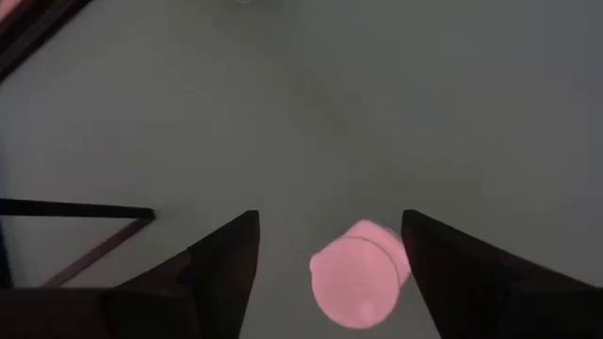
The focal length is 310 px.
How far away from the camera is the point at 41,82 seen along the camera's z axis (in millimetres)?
363

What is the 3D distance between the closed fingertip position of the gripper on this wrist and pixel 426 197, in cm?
12.4

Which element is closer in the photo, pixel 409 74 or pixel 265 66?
pixel 409 74

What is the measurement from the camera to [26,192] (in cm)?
34.9

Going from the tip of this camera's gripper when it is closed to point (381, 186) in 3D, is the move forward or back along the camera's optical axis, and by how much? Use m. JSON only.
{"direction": "forward", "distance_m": 0.110}

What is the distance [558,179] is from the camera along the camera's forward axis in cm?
18.4

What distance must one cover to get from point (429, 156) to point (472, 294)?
6.12 inches

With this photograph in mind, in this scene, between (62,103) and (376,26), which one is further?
(62,103)

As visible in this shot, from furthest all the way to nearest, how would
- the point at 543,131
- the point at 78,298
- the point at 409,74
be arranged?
the point at 409,74 > the point at 543,131 > the point at 78,298

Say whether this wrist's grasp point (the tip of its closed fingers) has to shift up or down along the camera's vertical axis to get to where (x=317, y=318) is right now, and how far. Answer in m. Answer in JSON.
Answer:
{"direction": "down", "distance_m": 0.088}

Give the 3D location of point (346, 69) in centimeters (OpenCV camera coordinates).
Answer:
(3.3, -8.1, 23.8)

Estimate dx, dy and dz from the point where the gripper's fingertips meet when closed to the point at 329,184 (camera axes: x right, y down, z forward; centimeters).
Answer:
(0.9, -1.0, 12.3)

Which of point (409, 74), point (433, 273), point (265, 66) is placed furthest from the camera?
point (265, 66)

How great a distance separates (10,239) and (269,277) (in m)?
0.328

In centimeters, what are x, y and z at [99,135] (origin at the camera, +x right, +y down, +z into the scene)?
(-21.7, -4.0, 32.1)

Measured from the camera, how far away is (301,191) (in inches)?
9.40

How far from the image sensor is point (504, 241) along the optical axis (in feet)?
0.622

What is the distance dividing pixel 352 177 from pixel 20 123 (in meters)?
0.410

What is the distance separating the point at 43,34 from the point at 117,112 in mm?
174

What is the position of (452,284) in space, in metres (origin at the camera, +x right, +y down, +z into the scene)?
(0.037, 0.028, 0.076)

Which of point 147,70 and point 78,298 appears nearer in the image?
point 78,298

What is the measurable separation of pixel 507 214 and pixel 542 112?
0.068 m

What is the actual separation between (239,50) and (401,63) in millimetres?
142

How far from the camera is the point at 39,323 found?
3.6cm

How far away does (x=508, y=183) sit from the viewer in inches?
7.60

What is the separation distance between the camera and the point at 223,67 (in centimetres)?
27.7

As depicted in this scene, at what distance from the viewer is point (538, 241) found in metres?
0.184
